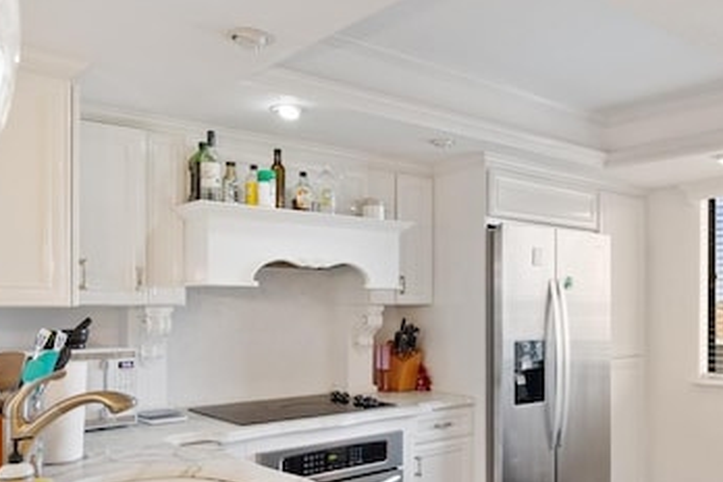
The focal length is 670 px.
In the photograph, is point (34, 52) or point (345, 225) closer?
point (34, 52)

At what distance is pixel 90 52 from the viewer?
7.63 feet

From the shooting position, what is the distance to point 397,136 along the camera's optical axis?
125 inches

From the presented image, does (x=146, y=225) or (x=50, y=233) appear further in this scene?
(x=146, y=225)

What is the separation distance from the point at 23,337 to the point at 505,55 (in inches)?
89.9

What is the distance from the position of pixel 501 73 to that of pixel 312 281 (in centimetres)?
147

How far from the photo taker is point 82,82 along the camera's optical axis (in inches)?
103

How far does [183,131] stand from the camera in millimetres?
3098

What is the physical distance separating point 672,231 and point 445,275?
157 cm

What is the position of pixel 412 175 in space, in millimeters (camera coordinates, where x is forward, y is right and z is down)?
(3710, 291, -351)

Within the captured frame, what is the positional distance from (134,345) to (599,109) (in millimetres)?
2651

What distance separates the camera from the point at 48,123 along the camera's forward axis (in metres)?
2.35

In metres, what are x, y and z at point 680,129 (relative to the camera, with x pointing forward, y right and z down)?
(3.39, 1.68, -0.59)

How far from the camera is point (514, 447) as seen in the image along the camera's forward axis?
10.6 feet

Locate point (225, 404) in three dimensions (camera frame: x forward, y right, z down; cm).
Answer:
(334, -64, 80)

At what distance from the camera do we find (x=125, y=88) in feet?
8.80

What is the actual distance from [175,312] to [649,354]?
2.86 meters

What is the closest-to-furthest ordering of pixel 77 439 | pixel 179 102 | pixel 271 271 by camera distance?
pixel 77 439 → pixel 179 102 → pixel 271 271

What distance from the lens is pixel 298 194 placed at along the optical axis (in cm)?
320

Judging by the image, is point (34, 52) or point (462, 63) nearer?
point (34, 52)

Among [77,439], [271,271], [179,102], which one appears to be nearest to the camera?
[77,439]

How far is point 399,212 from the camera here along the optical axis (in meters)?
3.64

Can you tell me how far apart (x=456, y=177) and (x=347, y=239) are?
2.38 feet
